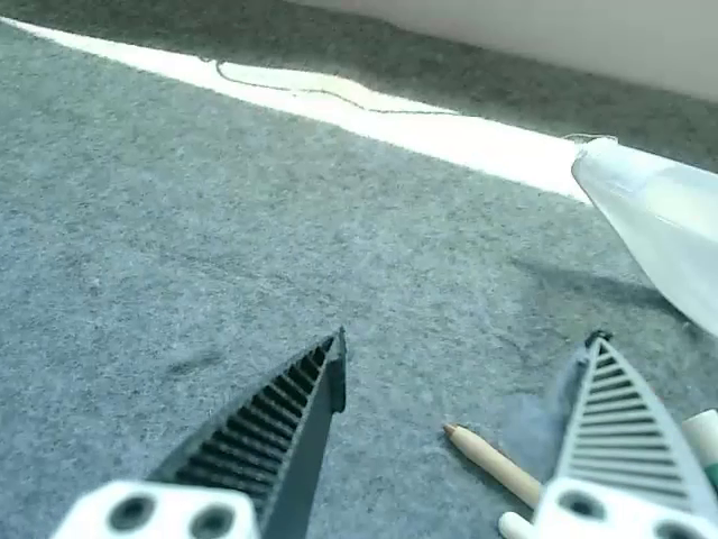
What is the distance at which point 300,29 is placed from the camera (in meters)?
0.449

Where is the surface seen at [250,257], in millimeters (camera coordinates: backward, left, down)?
(-300, 64, -7)

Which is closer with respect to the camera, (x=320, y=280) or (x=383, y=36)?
(x=320, y=280)

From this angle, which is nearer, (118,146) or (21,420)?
(21,420)

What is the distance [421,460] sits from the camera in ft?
0.785

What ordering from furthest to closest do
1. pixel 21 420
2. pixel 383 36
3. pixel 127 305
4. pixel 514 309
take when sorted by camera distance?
pixel 383 36 > pixel 514 309 > pixel 127 305 > pixel 21 420

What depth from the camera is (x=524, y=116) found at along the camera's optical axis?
40.3cm

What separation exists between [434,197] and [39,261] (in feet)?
0.792

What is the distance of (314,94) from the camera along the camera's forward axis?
397mm

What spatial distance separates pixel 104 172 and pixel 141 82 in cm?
9.8

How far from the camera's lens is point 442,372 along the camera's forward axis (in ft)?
0.876

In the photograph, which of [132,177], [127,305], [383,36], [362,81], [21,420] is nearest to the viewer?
[21,420]

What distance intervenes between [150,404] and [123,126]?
0.691ft

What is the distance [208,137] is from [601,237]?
0.276 meters

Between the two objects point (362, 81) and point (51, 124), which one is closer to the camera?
point (51, 124)

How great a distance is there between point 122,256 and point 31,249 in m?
0.051

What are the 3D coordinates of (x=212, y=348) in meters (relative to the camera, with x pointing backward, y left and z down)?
(-0.264, 0.076, 0.041)

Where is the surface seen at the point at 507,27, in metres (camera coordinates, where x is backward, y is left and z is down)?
(-0.444, -0.130, -0.211)

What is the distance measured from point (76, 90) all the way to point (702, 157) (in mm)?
476

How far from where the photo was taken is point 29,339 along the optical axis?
0.258 metres

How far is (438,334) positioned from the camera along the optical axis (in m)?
0.280

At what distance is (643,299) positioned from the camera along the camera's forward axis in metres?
0.307

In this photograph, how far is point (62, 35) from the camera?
1.364 feet
